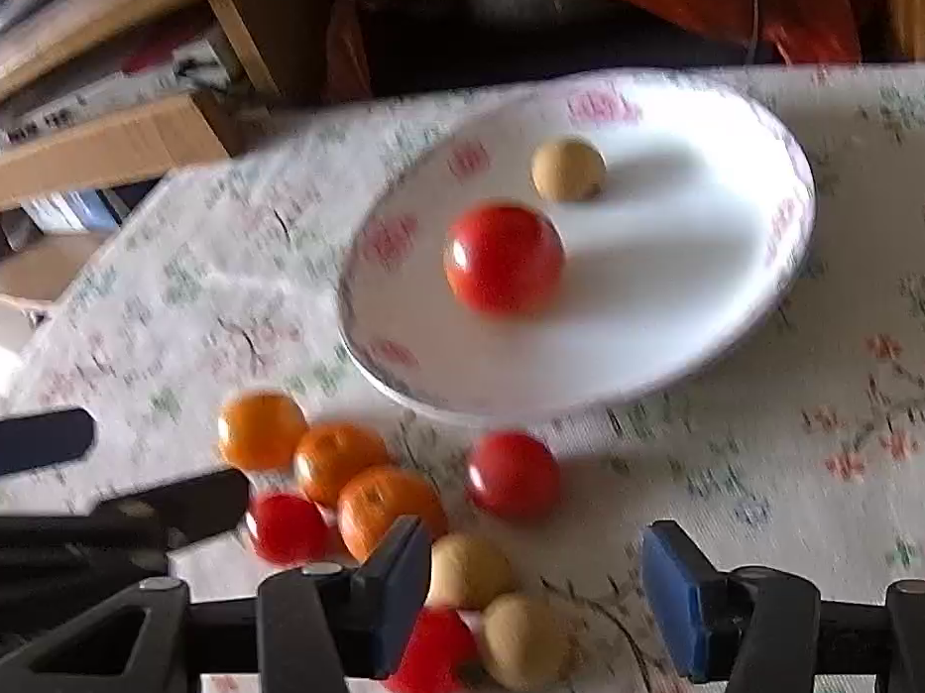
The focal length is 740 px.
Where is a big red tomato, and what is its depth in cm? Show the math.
Location: (504, 259)
Edges: (446, 248), (562, 273)
Size in the image = √((562 - 446)² + (273 - 248)²) = 119 px
Physical size ≈ 4.2 cm
Distance from the camera = focal length · physical size / size in the image = 740 · 4.2 / 119 = 26.1 cm
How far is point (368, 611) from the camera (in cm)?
9.2
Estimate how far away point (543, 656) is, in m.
0.185
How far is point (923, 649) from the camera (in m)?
0.070
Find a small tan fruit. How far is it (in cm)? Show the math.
Location: (568, 170)
Edges: (531, 171), (605, 168)
Size in the image = √((605 - 531)² + (171 - 168)²) = 74 px
Physical size ≈ 3.1 cm
Distance from the camera = focal length · physical size / size in the image = 740 · 3.1 / 74 = 31.0 cm
